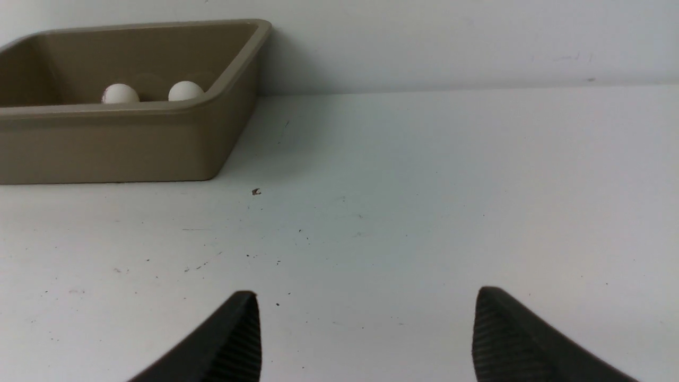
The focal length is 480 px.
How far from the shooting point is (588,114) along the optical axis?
51.2 cm

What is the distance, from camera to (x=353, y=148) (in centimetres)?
48.9

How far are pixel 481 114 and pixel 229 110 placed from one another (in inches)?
10.58

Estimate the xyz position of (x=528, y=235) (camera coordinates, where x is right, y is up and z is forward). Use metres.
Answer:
(0.136, -0.028, 0.368)

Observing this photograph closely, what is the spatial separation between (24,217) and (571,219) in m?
0.47

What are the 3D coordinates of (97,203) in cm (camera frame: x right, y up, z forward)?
(-22.9, -0.4, 43.9)

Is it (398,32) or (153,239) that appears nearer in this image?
(153,239)

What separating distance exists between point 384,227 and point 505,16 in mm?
304

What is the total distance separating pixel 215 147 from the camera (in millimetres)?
435

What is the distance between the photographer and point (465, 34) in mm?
549

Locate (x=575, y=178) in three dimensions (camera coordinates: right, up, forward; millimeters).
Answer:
(198, 19, 424)

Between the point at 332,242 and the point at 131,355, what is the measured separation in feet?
0.52

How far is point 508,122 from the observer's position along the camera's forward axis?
0.51 m

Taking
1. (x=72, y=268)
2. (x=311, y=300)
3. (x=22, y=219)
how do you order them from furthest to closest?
(x=22, y=219) > (x=72, y=268) > (x=311, y=300)

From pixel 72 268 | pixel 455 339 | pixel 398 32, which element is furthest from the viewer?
pixel 398 32

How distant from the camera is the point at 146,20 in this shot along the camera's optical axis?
0.58 m

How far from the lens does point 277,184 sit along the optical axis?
1.457ft

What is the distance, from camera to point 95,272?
14.41 inches

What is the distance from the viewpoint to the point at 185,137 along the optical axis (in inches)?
15.96

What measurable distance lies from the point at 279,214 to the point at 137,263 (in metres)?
0.12

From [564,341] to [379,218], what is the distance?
1.005 feet

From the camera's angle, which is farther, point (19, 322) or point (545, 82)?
point (545, 82)

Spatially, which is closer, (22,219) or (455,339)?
(455,339)
